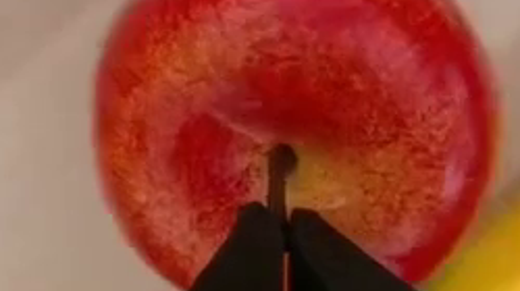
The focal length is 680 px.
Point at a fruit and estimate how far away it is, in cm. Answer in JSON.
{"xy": [292, 42], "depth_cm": 10.5}
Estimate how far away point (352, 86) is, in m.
0.11
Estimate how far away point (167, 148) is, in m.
0.11
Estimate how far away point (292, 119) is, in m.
0.11
